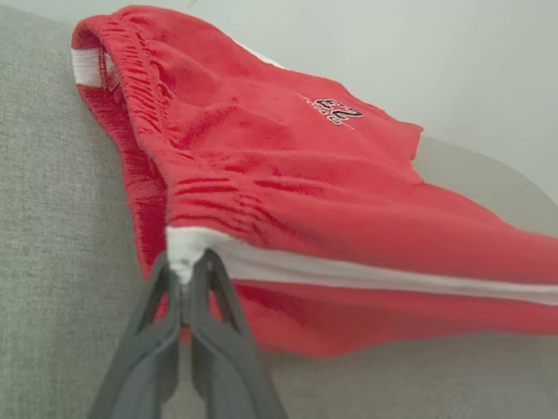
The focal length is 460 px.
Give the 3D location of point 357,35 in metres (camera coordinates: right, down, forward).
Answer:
(0.091, -0.210, 0.604)

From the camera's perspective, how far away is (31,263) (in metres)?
0.141

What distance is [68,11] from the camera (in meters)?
0.444

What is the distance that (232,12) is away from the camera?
0.520 meters

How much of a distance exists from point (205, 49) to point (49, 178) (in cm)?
17.2

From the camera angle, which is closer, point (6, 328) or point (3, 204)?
point (6, 328)

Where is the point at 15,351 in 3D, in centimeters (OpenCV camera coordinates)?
(-7.6, 4.1, 11.9)

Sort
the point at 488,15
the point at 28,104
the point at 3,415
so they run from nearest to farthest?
the point at 3,415 < the point at 28,104 < the point at 488,15

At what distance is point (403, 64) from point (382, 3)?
3.88 inches

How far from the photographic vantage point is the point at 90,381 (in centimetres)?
12.6

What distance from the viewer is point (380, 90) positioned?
0.677 metres

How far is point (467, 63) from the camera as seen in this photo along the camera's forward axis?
70.2 centimetres

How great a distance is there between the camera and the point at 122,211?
183 mm

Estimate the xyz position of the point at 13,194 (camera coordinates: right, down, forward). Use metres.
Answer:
(-0.099, -0.007, 0.157)

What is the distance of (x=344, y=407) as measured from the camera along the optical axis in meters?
0.179

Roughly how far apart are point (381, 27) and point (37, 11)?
0.400 m

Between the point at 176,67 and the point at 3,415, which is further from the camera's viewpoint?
the point at 176,67

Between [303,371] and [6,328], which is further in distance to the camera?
[303,371]

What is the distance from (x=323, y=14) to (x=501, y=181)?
26.8cm

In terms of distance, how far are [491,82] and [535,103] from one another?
0.368 feet

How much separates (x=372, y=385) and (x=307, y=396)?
1.44 inches

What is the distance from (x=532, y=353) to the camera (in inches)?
11.26

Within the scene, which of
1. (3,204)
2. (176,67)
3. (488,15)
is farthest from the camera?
(488,15)
